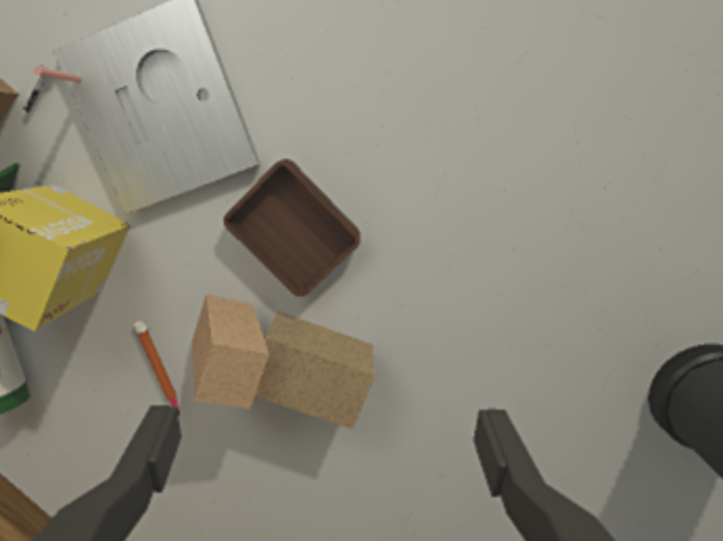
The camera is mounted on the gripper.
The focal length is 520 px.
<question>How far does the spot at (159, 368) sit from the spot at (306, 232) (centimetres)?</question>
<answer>17.7</answer>
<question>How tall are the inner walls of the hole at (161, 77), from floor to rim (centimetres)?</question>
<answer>1.0</answer>
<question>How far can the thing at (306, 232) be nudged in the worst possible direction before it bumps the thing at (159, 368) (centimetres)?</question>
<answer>11.8</answer>
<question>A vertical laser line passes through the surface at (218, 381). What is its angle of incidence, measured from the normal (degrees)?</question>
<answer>19</answer>
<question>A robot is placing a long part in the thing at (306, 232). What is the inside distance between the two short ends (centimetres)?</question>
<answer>8.2</answer>
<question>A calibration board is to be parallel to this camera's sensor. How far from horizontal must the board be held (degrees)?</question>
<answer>14</answer>
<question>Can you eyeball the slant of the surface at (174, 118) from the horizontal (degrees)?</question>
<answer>0</answer>
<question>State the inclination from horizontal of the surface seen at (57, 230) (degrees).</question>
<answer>89</answer>
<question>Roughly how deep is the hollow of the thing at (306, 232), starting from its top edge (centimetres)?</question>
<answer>1.9</answer>
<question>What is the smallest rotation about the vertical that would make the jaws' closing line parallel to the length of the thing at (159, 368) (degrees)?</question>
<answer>71</answer>
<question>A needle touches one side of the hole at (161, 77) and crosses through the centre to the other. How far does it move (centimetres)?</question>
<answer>4.0</answer>
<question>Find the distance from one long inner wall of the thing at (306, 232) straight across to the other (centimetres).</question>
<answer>6.4</answer>
